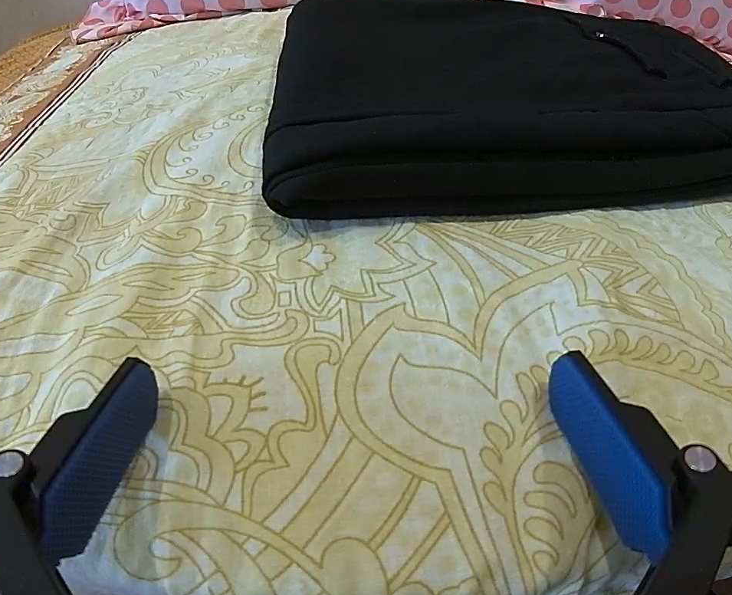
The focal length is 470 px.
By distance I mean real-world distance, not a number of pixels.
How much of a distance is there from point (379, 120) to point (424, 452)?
10.9cm

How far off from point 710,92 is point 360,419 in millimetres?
266

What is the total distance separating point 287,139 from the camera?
15.3 centimetres

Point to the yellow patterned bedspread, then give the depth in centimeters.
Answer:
(205,300), 13.3 centimeters

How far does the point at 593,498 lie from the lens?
3.71 inches

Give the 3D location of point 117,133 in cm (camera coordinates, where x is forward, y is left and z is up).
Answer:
(21.3, 13.2, 8.3)

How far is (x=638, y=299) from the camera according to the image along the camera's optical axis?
0.134m

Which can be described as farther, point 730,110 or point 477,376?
point 730,110

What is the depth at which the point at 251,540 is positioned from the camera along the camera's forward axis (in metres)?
0.090

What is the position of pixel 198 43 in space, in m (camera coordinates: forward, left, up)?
(0.315, 0.133, 0.197)

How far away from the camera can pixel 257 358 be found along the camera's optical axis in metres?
0.121

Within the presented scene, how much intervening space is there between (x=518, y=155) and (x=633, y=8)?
406 mm

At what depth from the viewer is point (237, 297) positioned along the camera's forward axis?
0.445 feet

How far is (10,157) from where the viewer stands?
0.204 m

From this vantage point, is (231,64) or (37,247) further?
(231,64)

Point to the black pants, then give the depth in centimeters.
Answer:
(519, 116), 15.5 centimeters

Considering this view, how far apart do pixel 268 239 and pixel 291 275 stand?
19 millimetres

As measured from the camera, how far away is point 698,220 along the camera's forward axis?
0.540ft

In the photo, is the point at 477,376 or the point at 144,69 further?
the point at 144,69
